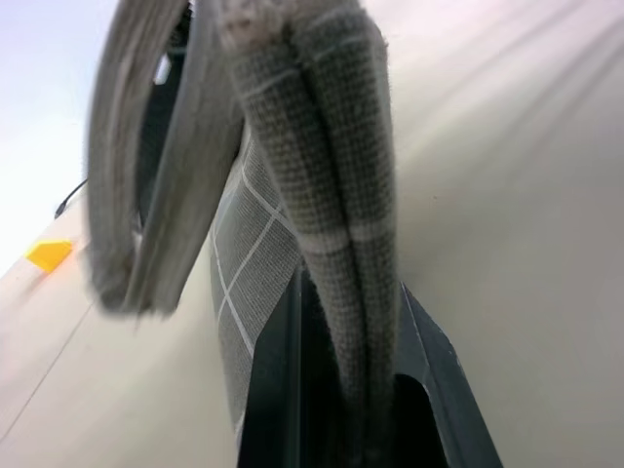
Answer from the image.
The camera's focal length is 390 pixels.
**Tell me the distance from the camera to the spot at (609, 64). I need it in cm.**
18.7

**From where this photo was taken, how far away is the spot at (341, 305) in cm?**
6.1

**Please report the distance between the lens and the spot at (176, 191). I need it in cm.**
9.7

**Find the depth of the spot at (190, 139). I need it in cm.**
9.2

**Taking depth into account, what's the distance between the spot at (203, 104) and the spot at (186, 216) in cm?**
2.9

